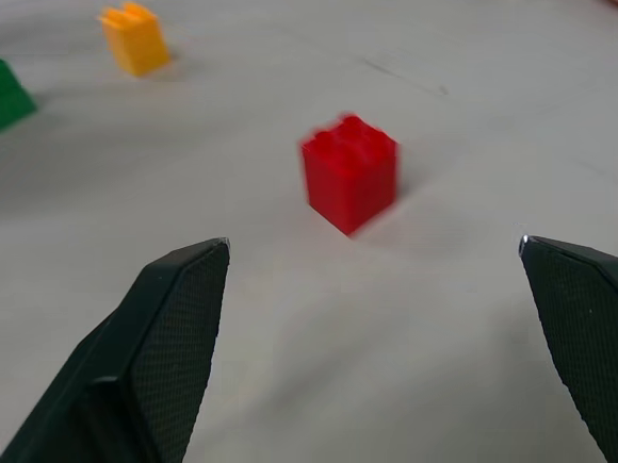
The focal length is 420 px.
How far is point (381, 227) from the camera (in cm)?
19.4
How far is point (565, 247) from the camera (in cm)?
8.8
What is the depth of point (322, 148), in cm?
18.1
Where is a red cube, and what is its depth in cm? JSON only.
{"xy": [351, 169], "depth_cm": 17.1}
